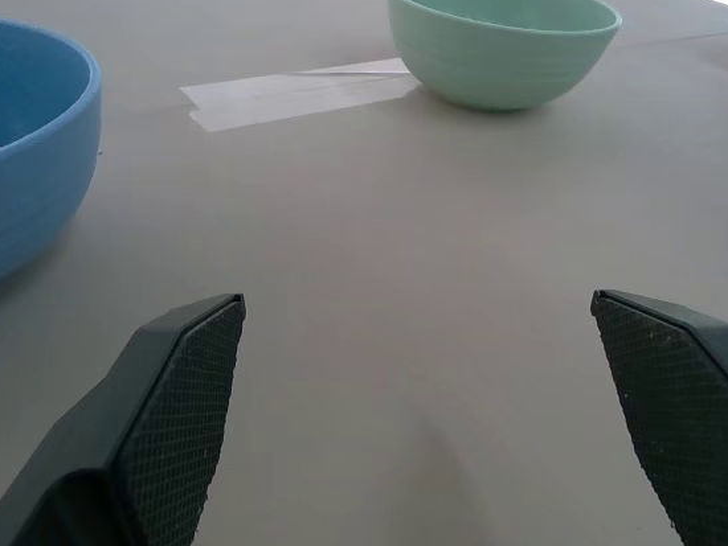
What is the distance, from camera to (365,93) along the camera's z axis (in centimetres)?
34.9

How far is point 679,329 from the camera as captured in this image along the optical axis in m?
0.075

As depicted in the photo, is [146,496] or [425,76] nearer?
[146,496]

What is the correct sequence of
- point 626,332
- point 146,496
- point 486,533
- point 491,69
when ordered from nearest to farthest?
1. point 146,496
2. point 626,332
3. point 486,533
4. point 491,69

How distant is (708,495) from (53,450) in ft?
0.270

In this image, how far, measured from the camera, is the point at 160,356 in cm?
7.2

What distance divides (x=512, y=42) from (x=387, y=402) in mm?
208

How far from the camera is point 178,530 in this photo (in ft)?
0.231

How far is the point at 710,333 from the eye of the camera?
2.85 inches

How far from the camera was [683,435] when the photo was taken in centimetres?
7.4

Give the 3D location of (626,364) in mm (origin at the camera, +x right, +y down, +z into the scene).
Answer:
(46, 16, 91)

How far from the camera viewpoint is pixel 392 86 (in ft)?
1.183

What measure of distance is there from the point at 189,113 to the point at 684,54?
47.9 cm

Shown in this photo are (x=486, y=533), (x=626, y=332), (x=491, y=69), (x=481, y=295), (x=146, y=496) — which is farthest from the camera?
(x=491, y=69)

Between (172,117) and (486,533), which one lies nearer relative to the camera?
(486,533)

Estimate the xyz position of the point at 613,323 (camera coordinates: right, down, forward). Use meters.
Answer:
(0.046, 0.009, 0.096)

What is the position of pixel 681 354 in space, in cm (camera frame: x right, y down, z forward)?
(4.6, 1.2, 7.5)

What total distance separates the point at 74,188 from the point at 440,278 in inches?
5.43

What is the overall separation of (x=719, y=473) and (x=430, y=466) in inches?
3.53

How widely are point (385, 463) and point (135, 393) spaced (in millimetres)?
97

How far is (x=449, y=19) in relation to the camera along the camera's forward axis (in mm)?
269

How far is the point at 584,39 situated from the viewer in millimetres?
276

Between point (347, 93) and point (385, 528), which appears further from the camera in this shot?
point (347, 93)
